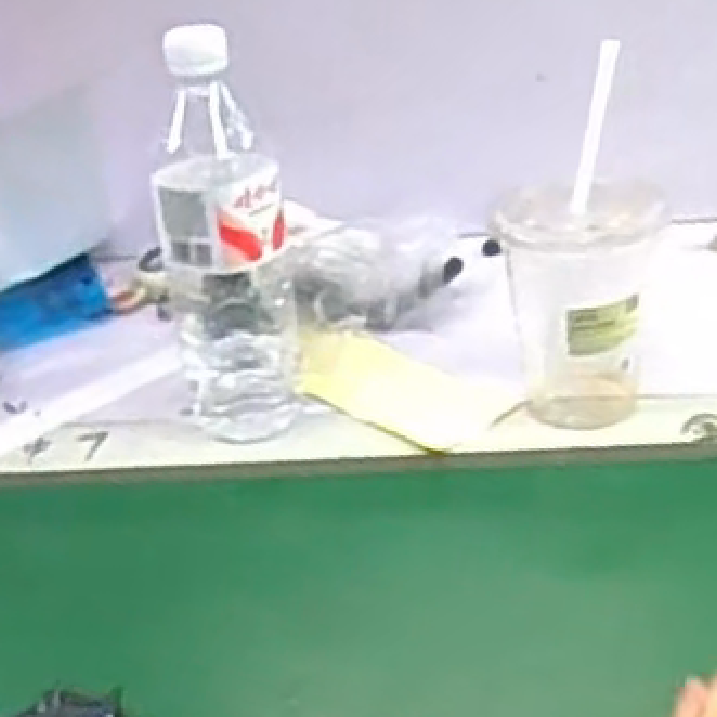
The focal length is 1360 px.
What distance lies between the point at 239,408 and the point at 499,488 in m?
0.161

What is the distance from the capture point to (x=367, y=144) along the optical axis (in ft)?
3.248

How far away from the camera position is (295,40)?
38.04 inches

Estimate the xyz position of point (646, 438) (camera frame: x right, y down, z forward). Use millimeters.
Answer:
(159, 45, 746)

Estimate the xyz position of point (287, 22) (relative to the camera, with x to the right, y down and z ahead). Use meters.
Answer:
(-0.049, -0.229, 0.961)

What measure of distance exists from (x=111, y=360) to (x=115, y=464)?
0.427 feet

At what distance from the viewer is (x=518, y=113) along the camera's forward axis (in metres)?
0.957

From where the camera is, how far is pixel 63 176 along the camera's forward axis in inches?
38.86

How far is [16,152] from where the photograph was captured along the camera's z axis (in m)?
0.974

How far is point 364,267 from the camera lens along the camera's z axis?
2.891ft

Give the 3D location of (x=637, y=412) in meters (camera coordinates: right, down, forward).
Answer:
(0.159, 0.031, 0.770)

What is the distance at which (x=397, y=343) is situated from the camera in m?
0.871

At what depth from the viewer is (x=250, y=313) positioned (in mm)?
808

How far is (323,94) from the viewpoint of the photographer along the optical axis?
3.218 feet
